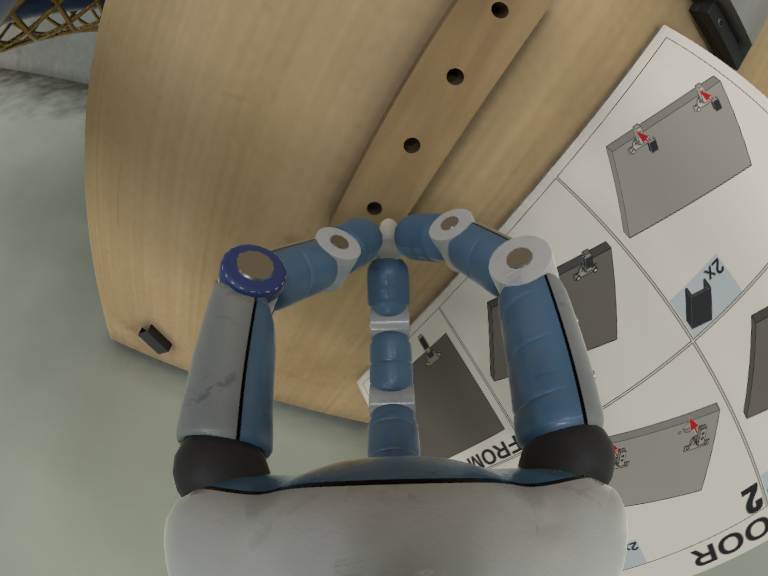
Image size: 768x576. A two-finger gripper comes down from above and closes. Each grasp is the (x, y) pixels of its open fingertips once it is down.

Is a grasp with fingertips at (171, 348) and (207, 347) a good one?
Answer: No

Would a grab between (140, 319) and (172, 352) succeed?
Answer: Yes

